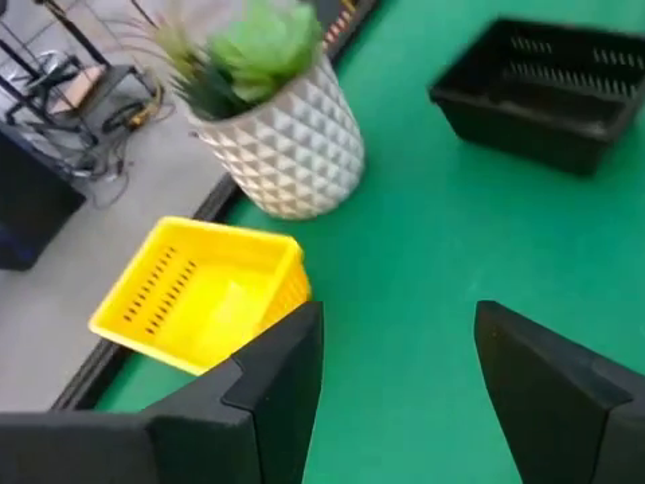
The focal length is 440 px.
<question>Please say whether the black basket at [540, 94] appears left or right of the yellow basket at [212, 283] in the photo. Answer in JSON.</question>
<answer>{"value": "right"}</answer>
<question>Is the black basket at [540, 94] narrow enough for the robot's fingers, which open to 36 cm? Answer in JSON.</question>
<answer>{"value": true}</answer>
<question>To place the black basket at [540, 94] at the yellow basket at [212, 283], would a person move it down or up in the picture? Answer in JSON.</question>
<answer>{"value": "down"}</answer>
